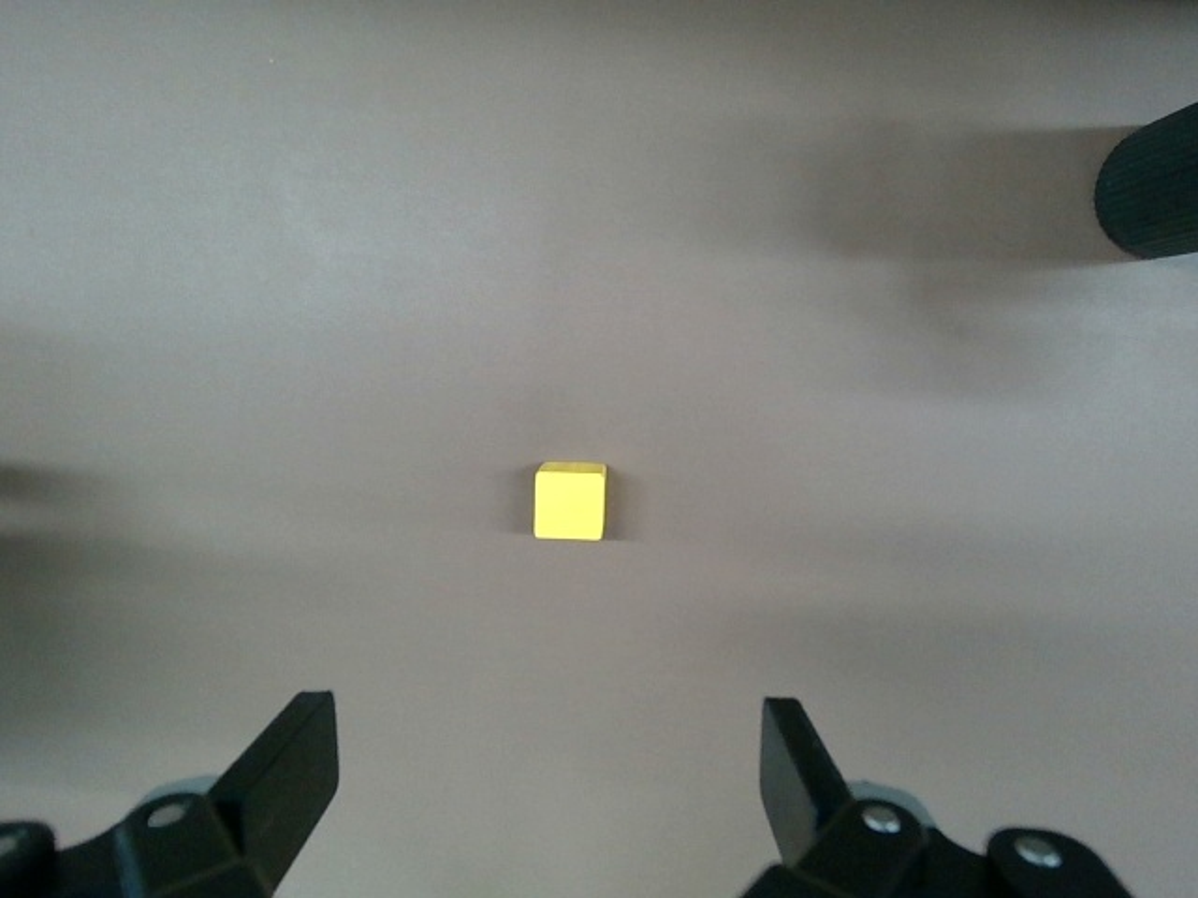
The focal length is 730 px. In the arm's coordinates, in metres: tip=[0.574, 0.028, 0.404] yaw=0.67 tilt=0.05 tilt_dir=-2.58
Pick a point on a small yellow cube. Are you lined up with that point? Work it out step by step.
Small yellow cube: at (569, 502)
Where the gripper would land: (609, 470)
Error right in the image ≈ -0.027 m
Error up in the image ≈ -0.016 m
Image right, in the arm's axes = (cos(yaw), sin(yaw)) = (cos(0.67), sin(0.67)) = (0.784, 0.621)
Image up, in the arm's axes = (-sin(yaw), cos(yaw)) = (-0.621, 0.784)
Move = error right × image right + error up × image up = -0.027 × (0.784, 0.621) + (-0.016) × (-0.621, 0.784) = (-0.011, -0.029) m
New position = tip + move = (0.574, 0.028) + (-0.011, -0.029) = (0.563, -0.001) m
Length of the move = √((-0.011)² + (-0.029)²) = 0.031 m
Lined up (within 0.02 m)? 0.031 ≥ 0.02, so no
